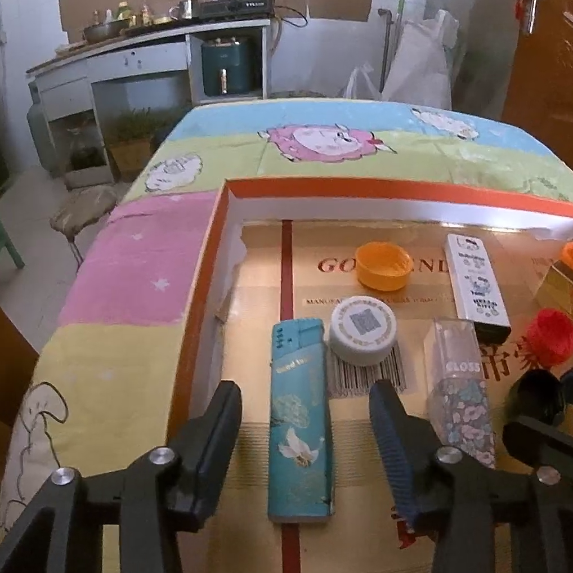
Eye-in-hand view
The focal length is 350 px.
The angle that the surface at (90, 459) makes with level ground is 0°.
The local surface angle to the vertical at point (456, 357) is 87°.
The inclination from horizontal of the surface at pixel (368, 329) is 7°.
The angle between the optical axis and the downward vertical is 44°.
